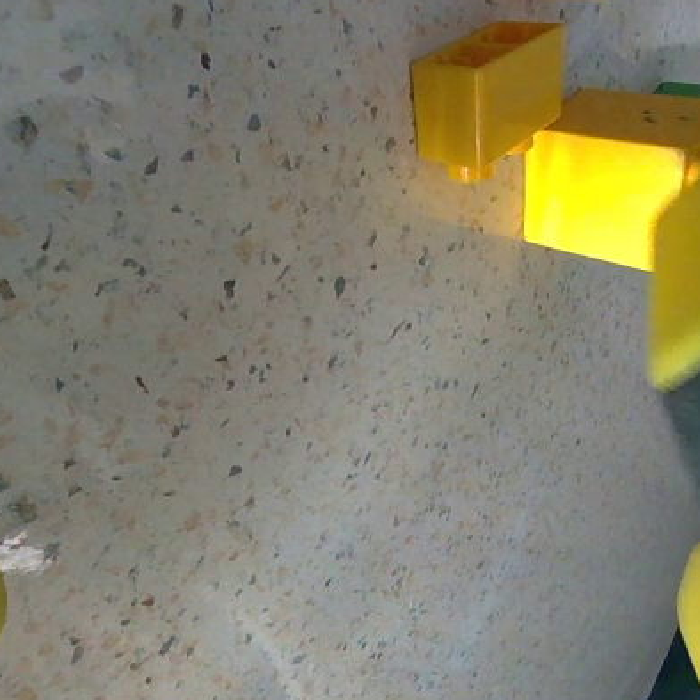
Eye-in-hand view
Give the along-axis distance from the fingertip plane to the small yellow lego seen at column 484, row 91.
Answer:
Approximately 6.2 centimetres.
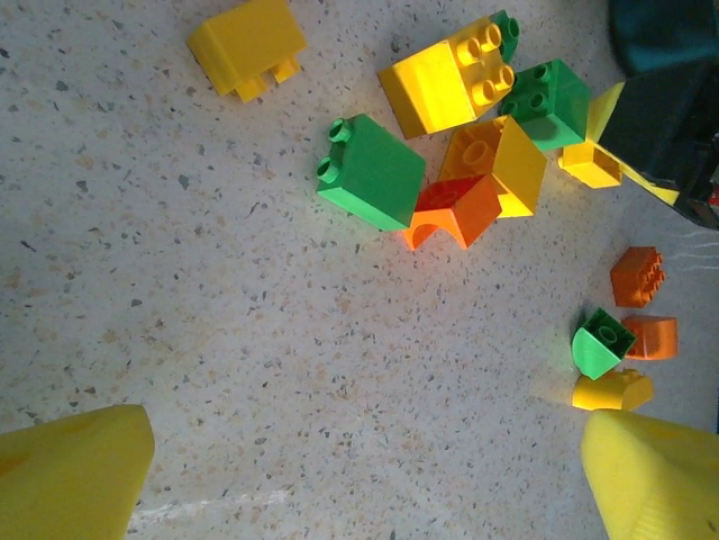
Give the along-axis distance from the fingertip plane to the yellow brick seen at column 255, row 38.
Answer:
Approximately 8.5 centimetres.
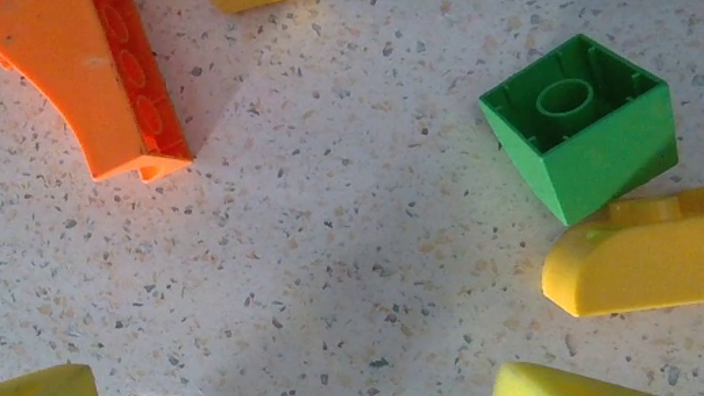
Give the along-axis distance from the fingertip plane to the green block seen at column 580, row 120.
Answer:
Approximately 5.7 centimetres.
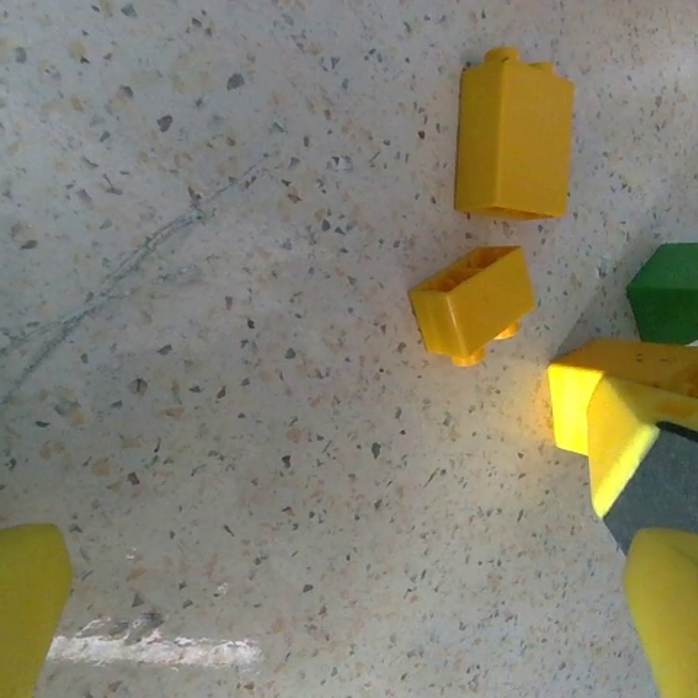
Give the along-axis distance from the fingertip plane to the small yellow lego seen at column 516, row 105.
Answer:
Approximately 9.6 centimetres.
